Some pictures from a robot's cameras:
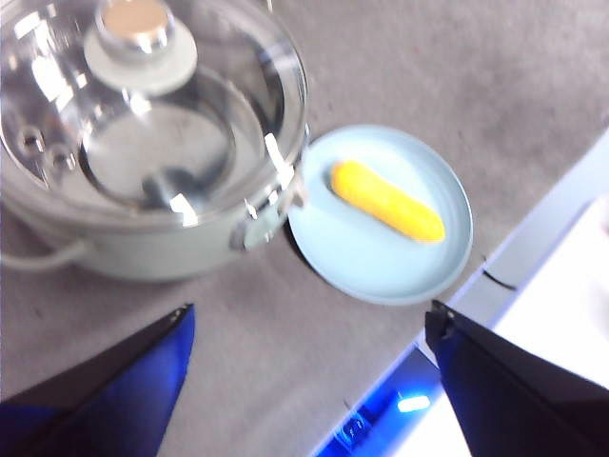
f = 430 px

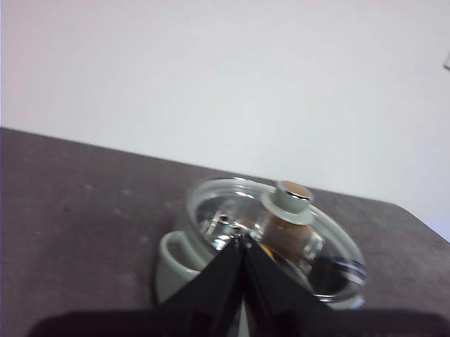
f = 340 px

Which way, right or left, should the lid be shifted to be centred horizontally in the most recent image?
Left.
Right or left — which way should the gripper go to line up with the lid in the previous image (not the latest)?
Left.
